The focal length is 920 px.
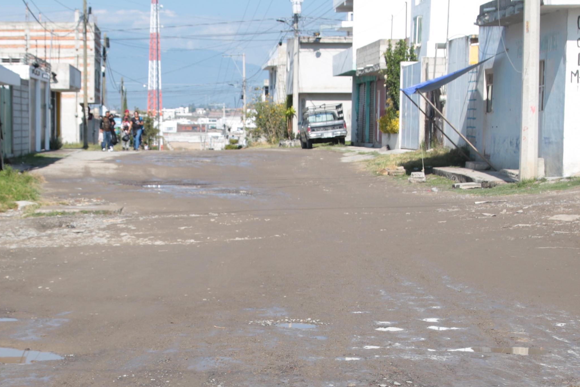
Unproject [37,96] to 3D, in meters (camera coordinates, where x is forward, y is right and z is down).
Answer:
(39.07, -10.94, -4.23)

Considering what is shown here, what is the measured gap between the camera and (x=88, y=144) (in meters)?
50.0

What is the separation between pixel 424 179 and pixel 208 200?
631 centimetres

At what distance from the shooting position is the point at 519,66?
2335cm

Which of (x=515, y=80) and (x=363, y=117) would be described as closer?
(x=515, y=80)

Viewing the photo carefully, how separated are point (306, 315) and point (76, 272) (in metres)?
3.74

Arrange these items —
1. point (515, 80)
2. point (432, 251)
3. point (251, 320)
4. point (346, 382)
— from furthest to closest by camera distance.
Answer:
1. point (515, 80)
2. point (432, 251)
3. point (251, 320)
4. point (346, 382)

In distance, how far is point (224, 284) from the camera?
10.6m

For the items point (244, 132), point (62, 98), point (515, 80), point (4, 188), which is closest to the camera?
point (4, 188)

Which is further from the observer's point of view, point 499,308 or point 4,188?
point 4,188

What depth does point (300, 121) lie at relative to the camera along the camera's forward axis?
2046 inches

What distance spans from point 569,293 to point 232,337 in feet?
13.2

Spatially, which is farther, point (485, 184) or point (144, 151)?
point (144, 151)

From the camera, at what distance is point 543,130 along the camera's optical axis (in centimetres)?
2210

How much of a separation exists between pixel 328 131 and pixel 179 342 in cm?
3689

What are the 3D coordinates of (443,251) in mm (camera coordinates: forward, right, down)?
(12950, 2088, 811)

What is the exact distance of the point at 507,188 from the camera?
67.6 ft

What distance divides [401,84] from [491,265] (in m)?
24.7

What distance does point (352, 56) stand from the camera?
45.7m

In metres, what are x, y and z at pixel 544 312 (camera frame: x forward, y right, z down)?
(9.17, 2.44, 1.16)

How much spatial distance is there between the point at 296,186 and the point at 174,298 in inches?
557

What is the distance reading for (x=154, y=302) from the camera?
9555 millimetres

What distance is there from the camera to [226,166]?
30.7 meters
